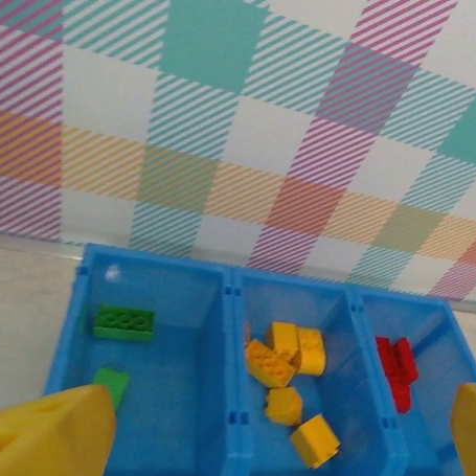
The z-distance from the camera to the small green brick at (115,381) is 40.5 centimeters.
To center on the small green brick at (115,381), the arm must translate left.
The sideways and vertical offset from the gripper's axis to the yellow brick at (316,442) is 4.0 centimeters right and 30.2 centimeters down.
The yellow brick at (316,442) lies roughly 38.5 centimeters from the fingertips.
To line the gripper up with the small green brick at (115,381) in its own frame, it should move 16.2 centimeters left and 22.0 centimeters down.
